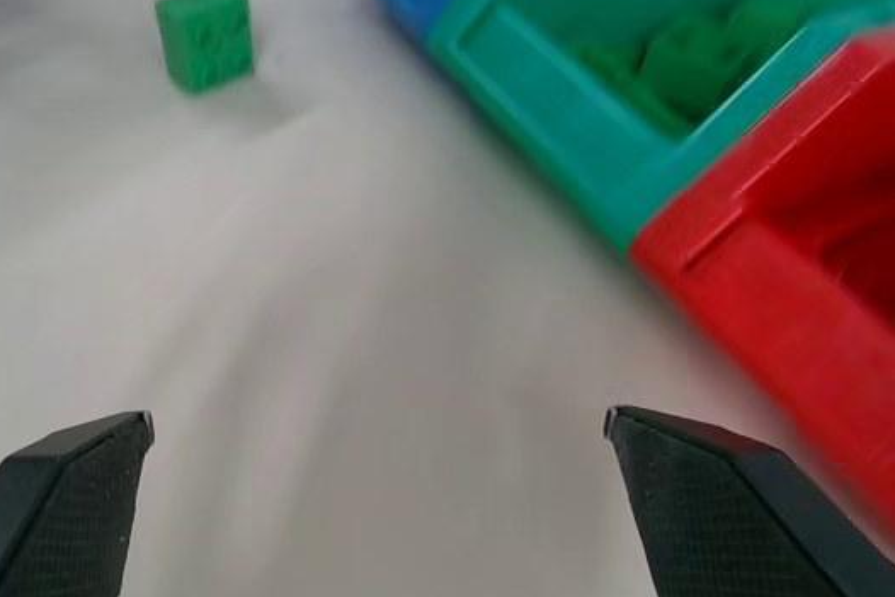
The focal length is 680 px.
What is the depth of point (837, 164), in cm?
16.6
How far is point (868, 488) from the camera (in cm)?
14.6
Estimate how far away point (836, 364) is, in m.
0.150
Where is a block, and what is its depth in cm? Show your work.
Position in the image: (206, 36)
Edge pixels: (163, 47), (251, 26)
Size in the image = √((251 − 163)² + (47 − 26)²) = 90 px
Physical size ≈ 3.5 cm
Depth = focal length × physical size ÷ size in the image = 680 × 3.5 ÷ 90 = 26.4 cm
